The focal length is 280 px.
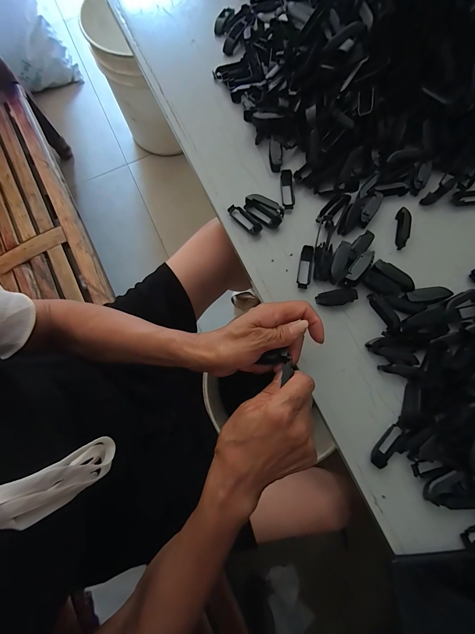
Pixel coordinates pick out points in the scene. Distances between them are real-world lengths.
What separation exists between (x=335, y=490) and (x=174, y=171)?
1107mm

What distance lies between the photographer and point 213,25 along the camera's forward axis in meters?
0.47

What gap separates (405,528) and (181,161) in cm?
119.0

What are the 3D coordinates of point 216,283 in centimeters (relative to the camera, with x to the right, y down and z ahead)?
(-3.7, -5.8, 48.6)

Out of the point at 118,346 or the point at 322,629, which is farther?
the point at 322,629

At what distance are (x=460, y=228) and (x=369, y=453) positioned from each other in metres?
0.32

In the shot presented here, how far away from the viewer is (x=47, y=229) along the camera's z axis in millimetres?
675

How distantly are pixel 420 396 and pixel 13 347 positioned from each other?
0.43 metres

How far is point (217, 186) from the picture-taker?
0.40 metres

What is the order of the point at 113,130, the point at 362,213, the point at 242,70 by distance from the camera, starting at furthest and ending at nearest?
the point at 113,130 → the point at 242,70 → the point at 362,213

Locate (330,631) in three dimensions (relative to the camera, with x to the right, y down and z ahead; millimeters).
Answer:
(242, 817, 726)

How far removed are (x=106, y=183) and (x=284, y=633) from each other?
1.52 meters

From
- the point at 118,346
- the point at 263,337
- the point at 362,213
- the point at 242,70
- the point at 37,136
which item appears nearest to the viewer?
the point at 263,337

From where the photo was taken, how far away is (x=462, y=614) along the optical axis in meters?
0.29

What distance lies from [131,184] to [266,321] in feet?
3.46

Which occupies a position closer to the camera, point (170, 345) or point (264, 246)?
point (170, 345)

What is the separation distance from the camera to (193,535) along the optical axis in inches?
9.87

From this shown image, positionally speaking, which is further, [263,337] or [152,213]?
[152,213]

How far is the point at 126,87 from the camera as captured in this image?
819 millimetres

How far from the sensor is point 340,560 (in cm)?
84.6

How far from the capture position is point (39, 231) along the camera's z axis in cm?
68.1

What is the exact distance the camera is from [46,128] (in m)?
0.99

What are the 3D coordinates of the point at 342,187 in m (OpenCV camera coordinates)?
(0.145, -0.177, 0.383)
